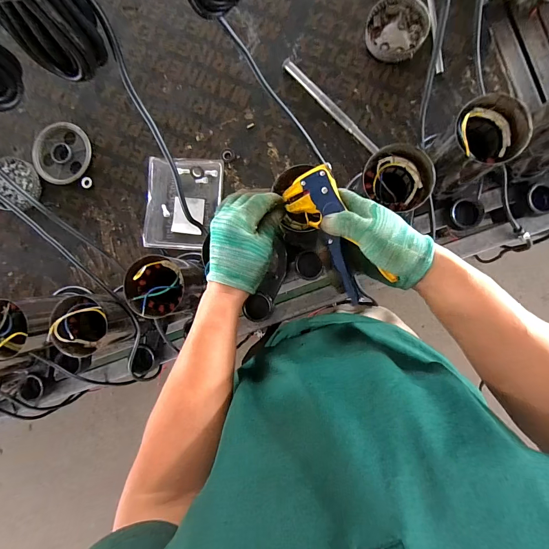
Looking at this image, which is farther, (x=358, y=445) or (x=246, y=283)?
(x=246, y=283)

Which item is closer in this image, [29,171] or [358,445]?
[358,445]

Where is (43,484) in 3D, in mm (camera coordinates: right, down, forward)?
(-1123, 1022, 1530)

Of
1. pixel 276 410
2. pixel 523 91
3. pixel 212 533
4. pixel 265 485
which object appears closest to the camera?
pixel 212 533

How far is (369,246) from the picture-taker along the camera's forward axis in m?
0.33

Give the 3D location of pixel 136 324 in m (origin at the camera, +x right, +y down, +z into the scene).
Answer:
(-0.235, 0.086, 0.536)

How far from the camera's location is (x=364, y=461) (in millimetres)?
212

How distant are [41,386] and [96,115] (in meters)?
0.55

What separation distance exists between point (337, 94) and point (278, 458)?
1.971 ft

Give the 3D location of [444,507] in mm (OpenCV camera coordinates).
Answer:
(95, 130, 175)

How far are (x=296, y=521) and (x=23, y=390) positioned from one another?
68.2cm

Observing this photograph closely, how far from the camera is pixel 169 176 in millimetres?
622

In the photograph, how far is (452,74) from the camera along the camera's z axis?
1.848 ft

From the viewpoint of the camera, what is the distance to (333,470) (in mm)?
218

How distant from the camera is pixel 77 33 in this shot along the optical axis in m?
0.26

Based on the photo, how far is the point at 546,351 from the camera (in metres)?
0.29

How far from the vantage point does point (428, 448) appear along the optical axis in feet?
0.70

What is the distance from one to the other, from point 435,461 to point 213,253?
296 mm

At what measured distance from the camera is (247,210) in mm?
371

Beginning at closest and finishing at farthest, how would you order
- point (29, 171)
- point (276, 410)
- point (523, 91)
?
point (276, 410), point (523, 91), point (29, 171)

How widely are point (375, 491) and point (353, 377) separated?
12.5cm

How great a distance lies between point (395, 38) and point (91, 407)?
68.67 inches

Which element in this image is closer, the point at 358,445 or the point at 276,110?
the point at 358,445
